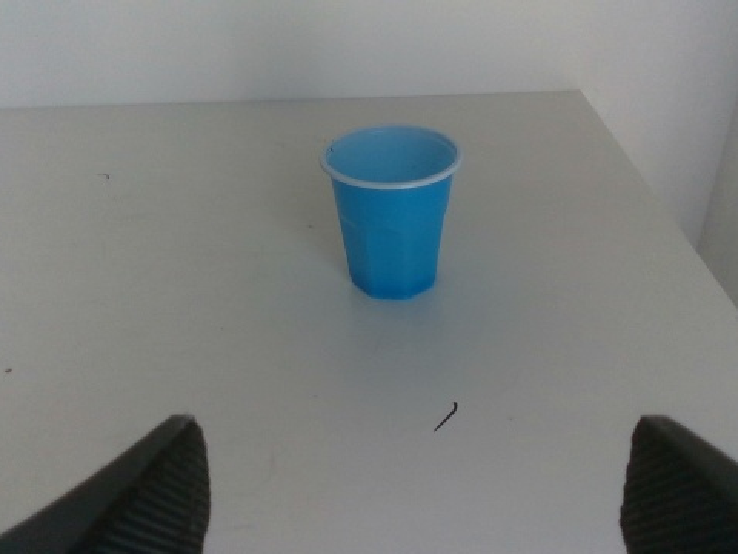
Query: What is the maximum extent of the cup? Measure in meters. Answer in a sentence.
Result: My estimate is 0.095 meters.
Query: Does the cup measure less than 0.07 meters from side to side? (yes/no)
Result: Yes
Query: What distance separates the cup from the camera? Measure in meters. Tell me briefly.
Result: About 0.339 meters.
